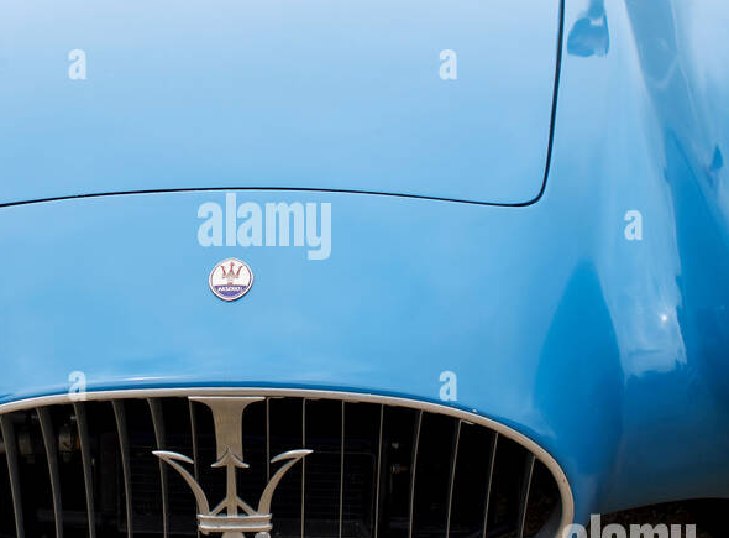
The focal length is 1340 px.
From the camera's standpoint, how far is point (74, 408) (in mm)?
1737

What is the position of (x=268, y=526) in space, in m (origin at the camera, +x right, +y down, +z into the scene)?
(-0.13, 0.34, 1.77)

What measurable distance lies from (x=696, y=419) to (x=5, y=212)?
3.28 feet

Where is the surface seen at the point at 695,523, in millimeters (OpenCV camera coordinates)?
(607, 470, 2524)

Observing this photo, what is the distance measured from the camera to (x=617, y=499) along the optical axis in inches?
75.6

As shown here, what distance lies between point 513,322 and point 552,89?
18.4 inches

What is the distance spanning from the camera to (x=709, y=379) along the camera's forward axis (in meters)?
1.88

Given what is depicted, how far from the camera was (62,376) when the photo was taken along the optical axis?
1.66m

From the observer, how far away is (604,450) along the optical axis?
6.03 ft

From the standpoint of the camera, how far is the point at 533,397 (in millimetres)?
1755

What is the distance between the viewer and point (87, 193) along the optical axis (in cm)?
186

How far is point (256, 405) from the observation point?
1.76 m

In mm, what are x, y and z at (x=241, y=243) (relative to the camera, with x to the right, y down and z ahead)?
(-164, -34, 1784)

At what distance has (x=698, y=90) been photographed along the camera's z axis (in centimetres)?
214
